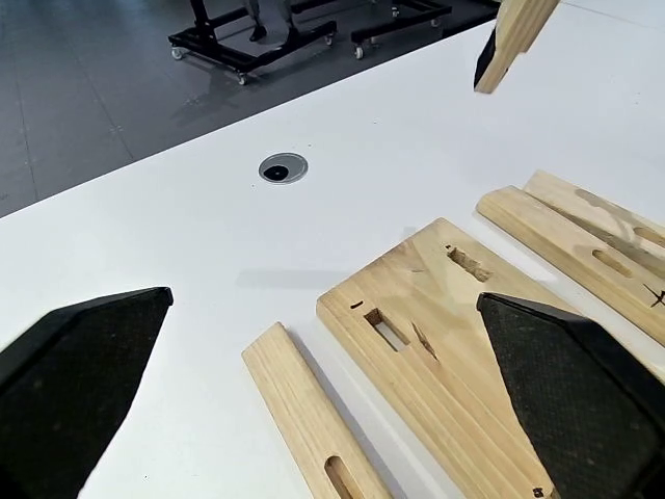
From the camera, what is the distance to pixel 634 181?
326mm

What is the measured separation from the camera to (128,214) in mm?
350

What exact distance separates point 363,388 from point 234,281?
14.9cm

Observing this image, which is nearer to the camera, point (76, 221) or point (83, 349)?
point (83, 349)

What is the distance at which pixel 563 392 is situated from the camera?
0.201ft

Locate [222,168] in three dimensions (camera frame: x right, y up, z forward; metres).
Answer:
(-0.134, 0.127, 0.387)

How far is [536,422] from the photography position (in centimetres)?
6.8

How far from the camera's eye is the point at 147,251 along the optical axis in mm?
317

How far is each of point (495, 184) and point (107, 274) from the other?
40.3 centimetres

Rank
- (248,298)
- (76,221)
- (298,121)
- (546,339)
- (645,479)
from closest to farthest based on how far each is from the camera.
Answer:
(645,479), (546,339), (248,298), (76,221), (298,121)

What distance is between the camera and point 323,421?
0.194 m

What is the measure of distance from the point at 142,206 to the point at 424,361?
1.110 ft

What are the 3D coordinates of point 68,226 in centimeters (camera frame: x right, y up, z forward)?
(-28.8, 5.1, 34.5)

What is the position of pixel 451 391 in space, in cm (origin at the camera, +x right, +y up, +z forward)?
(7.4, -7.4, 19.6)

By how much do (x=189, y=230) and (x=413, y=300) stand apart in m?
0.240

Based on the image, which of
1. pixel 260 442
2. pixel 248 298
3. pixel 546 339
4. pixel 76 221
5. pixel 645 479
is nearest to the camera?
pixel 645 479

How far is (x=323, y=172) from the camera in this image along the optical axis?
0.372 m

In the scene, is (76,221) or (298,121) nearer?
(76,221)

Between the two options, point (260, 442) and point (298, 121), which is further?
point (298, 121)

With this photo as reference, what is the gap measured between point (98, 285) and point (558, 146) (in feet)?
1.683

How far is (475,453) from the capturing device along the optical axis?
17.5 cm

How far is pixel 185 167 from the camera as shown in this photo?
15.47 inches

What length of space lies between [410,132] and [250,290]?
11.41 inches
